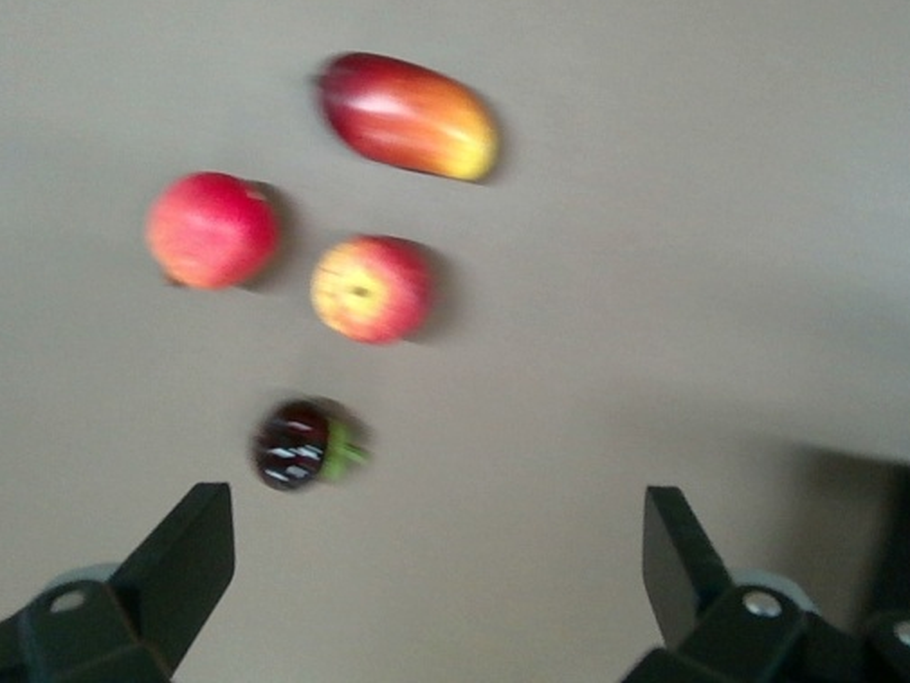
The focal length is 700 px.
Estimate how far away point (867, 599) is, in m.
0.44
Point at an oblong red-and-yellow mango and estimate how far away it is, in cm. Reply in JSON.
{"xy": [413, 116], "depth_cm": 42.6}
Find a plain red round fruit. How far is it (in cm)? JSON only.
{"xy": [211, 229], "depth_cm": 44.7}
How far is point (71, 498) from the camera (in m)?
0.55
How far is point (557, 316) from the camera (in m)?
0.47
